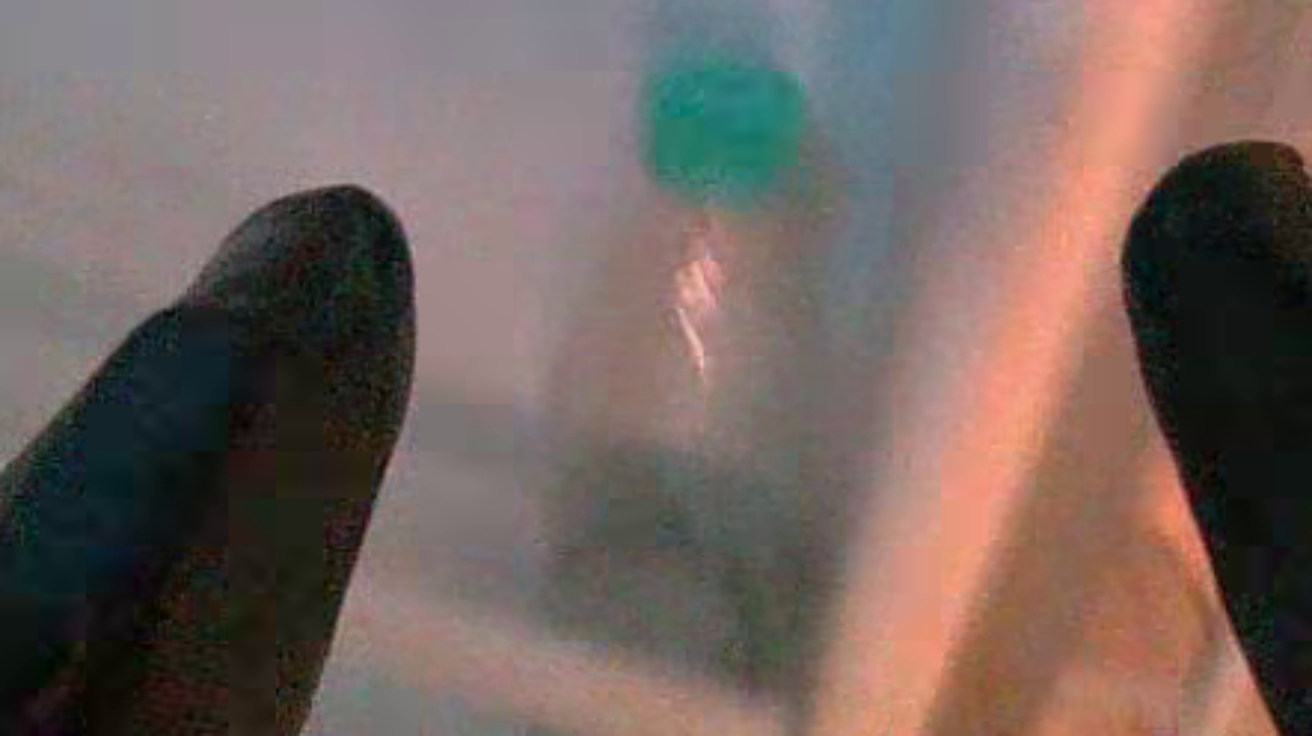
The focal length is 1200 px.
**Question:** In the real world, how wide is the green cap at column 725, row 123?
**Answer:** Just about 30 millimeters.

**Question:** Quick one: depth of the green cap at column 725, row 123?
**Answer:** The depth is 219 millimeters.

